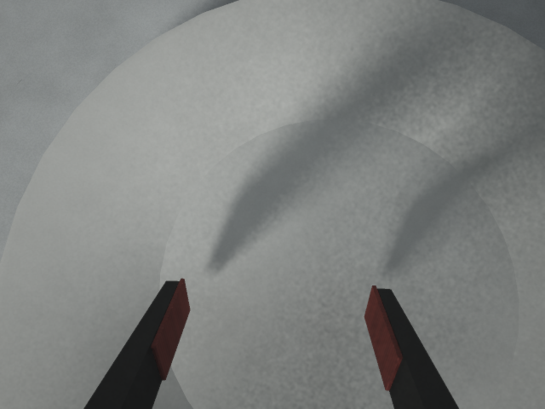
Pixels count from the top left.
[request] Along the gripper's forward direction, how far do the fingertips have left to the plate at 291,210? [inches] Leave out the unit.
[reply] 1.2
[request] what sideways move puts the gripper in line with the plate? [inches]
[reply] right: 0.2
[request] Tool tip moves 4 in along its heading. Still short of the surface at 2,119 afterwards?
[reply] No
[request] For alignment with the surface at 2,119, is a rightward move of the end effector required?
[reply] No
